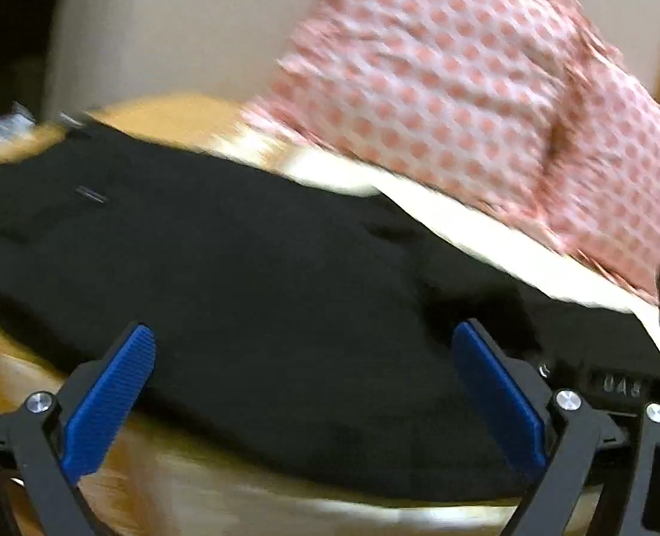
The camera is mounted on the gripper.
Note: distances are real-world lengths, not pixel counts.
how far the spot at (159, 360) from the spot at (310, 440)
about 2.6 inches
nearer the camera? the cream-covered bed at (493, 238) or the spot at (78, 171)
the spot at (78, 171)
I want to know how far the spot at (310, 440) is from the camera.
about 5.2 inches
